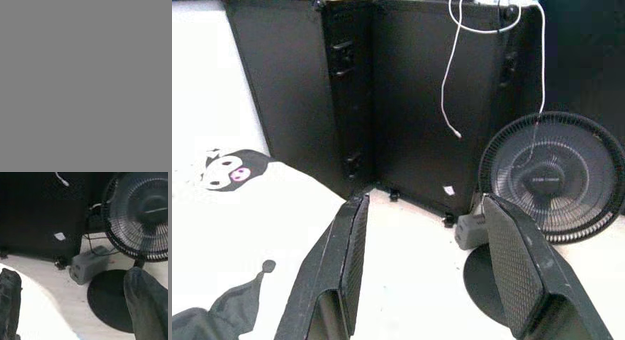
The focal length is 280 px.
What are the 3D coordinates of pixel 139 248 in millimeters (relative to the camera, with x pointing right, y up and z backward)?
(173, 23, -942)

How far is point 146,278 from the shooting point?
0.099m

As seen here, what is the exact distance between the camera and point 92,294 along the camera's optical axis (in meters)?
1.177

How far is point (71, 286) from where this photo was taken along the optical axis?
121.2cm

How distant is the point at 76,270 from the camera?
47.29 inches

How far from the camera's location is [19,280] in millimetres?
103

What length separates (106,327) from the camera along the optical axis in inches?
42.73

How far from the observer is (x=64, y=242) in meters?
1.185

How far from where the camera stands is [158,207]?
89.9 centimetres

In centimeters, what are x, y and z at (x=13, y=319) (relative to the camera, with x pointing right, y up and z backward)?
(-2.2, -2.0, -8.6)

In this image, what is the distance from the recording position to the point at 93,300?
3.797 ft
